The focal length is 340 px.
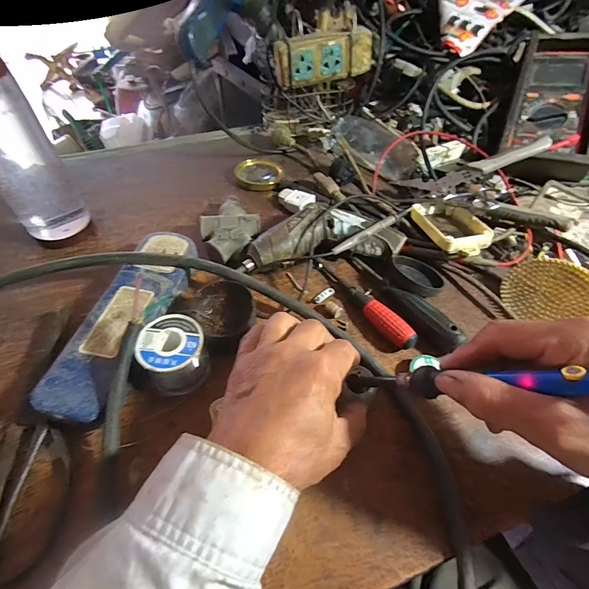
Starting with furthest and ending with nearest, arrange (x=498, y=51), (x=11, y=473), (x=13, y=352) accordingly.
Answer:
(x=498, y=51) → (x=13, y=352) → (x=11, y=473)

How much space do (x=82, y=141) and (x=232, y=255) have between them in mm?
1231

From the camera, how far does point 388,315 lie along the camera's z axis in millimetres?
333

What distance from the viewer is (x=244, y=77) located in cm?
90.6

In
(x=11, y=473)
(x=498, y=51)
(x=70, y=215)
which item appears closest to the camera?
(x=11, y=473)

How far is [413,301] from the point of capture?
1.126 feet

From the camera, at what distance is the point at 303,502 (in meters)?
0.25

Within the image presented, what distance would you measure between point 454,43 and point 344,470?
578mm

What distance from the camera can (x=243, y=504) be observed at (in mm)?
173

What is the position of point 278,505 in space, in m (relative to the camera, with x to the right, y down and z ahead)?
(-0.008, 0.114, 0.185)

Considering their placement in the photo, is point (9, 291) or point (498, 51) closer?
point (9, 291)

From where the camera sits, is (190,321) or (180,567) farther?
(190,321)

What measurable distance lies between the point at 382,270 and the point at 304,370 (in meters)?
0.20

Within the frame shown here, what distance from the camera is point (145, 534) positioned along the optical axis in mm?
171

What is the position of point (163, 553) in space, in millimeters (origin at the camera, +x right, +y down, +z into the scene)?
(-62, 121, 162)

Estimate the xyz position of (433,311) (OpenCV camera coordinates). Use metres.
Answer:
(0.134, 0.016, 0.333)

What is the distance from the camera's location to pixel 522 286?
36.2 centimetres

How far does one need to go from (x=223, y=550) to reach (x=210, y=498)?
0.077 ft

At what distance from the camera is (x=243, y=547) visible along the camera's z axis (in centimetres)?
17.0

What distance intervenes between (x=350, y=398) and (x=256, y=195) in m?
0.30

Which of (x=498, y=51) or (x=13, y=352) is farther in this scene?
(x=498, y=51)

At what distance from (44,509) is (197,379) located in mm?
136

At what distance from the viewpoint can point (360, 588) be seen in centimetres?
22.8
